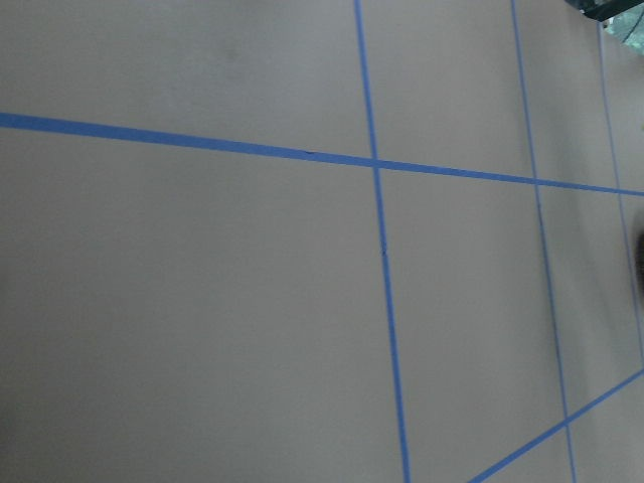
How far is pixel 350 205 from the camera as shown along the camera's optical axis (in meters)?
0.504

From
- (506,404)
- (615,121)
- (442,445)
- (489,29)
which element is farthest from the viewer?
(615,121)

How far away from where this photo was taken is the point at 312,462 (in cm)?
43.3

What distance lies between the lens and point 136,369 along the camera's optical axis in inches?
13.54

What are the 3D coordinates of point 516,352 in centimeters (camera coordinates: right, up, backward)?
(28.4, -16.0, -68.2)

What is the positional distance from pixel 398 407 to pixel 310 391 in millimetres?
127

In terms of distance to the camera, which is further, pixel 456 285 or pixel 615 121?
pixel 615 121

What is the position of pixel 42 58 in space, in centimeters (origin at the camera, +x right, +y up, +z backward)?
(-19.8, 13.1, -32.9)

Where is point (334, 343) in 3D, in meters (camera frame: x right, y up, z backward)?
(0.013, -0.100, -0.466)

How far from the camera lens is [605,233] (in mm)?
960

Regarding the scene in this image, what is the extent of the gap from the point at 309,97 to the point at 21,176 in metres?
0.278

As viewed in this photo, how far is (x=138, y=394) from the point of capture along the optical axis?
343 millimetres

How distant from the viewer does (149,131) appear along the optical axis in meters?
0.372

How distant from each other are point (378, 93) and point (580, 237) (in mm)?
552

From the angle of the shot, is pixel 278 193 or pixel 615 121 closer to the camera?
pixel 278 193

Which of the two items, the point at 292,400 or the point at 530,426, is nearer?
the point at 292,400

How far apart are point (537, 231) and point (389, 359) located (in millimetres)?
409

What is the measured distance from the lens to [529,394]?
27.25 inches

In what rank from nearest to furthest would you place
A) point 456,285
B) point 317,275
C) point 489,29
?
1. point 317,275
2. point 456,285
3. point 489,29

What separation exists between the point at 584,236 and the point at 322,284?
2.147 feet

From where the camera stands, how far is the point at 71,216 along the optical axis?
32.9 centimetres

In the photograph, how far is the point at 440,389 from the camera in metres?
0.562

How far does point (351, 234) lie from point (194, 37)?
0.241 meters
